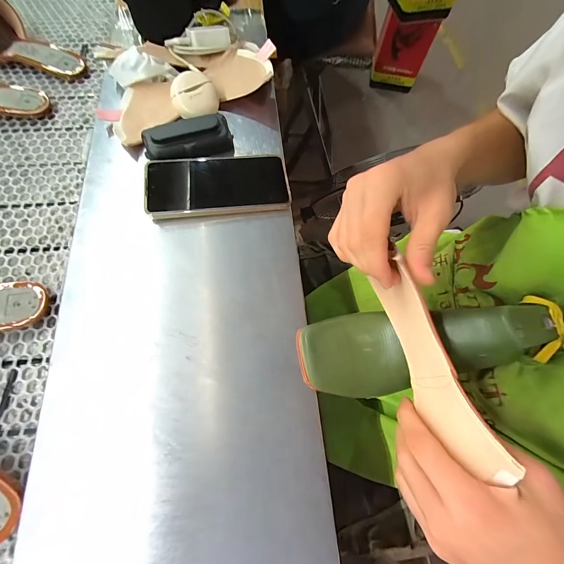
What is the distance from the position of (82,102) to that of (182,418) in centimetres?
46.3

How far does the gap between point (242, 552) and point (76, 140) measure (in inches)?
19.88

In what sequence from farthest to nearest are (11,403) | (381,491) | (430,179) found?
(381,491), (11,403), (430,179)

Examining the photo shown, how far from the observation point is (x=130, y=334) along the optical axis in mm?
270

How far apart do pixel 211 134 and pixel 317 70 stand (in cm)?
68.5

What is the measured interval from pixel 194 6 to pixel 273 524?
680 mm

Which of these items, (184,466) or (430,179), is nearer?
(430,179)

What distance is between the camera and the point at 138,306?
280 millimetres

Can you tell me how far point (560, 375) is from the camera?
9.67 inches

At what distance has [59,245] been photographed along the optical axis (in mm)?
324

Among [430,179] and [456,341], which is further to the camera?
[456,341]

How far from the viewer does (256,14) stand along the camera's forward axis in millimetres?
457

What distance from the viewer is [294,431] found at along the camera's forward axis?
250mm

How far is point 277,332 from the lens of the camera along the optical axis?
0.279 meters

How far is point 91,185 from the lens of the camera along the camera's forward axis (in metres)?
0.321

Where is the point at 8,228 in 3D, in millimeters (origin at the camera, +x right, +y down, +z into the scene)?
(-327, -64, 330)

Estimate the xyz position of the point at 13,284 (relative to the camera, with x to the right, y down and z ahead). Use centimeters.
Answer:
(-28.0, 0.3, 28.7)

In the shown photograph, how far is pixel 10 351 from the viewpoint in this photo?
281 millimetres

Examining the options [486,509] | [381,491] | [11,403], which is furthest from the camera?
[381,491]

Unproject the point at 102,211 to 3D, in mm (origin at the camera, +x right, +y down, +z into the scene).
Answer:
(-204, -80, 313)

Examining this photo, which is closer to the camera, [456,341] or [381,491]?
[456,341]

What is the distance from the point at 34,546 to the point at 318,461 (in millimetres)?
236

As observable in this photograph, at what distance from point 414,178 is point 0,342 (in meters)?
0.418
